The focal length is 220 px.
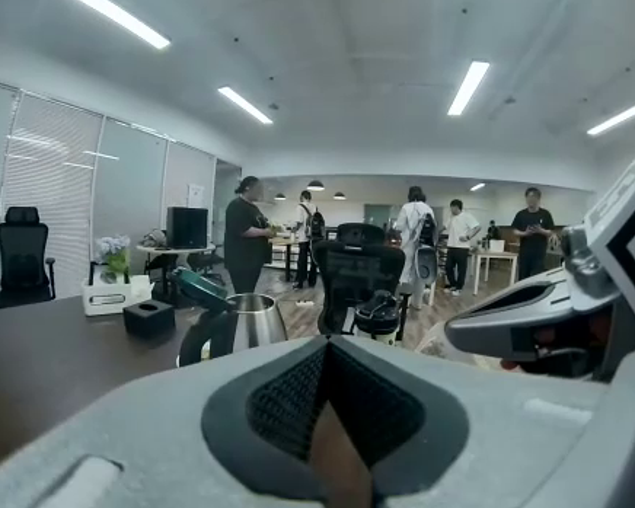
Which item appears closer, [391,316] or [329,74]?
[391,316]

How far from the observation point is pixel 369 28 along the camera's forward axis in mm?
1919

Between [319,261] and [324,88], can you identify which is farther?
[324,88]

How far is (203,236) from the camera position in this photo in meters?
2.48

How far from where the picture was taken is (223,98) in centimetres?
336.4

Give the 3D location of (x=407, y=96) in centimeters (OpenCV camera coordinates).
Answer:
(162.7, -285.5, 322.2)

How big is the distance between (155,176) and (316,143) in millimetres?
3039

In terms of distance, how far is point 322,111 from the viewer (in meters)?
3.99

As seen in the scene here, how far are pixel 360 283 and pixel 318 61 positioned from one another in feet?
11.36

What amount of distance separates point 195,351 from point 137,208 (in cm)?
339.5

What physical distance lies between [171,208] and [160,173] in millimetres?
1154

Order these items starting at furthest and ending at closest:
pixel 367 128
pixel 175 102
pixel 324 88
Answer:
pixel 367 128 → pixel 324 88 → pixel 175 102

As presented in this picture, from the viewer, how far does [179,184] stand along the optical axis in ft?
10.56

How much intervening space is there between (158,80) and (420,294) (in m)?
4.92

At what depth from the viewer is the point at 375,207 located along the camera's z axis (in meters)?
4.90

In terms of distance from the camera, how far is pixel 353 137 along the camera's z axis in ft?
12.96

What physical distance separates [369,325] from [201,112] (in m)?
4.47

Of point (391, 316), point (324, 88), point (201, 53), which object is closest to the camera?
point (391, 316)

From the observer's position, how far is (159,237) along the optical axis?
2.42m

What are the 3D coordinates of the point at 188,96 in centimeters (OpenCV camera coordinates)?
(-222.6, -258.5, 287.4)

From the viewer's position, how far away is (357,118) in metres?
3.84

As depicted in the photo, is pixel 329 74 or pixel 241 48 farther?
pixel 329 74

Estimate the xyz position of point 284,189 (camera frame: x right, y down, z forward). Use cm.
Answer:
(-80.6, -154.4, 514.2)
